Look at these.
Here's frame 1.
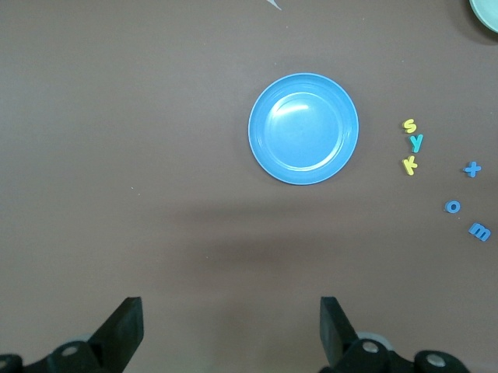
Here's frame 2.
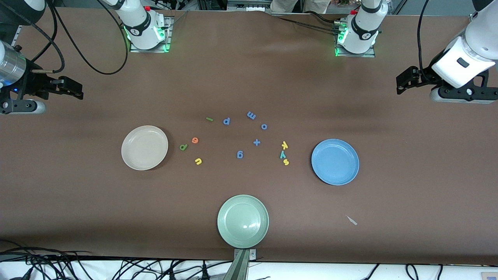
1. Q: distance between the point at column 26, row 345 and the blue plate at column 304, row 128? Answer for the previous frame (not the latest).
748 mm
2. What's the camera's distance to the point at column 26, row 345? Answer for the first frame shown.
653 mm
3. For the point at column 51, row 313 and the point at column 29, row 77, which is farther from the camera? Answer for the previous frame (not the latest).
the point at column 51, row 313
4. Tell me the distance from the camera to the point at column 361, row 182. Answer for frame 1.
579 mm
